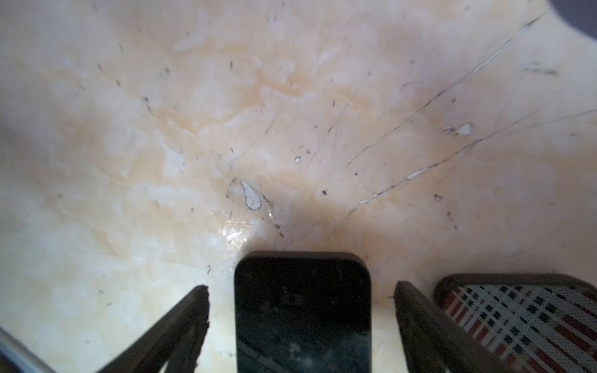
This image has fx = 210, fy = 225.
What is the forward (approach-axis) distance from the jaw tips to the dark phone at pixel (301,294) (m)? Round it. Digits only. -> 0.01
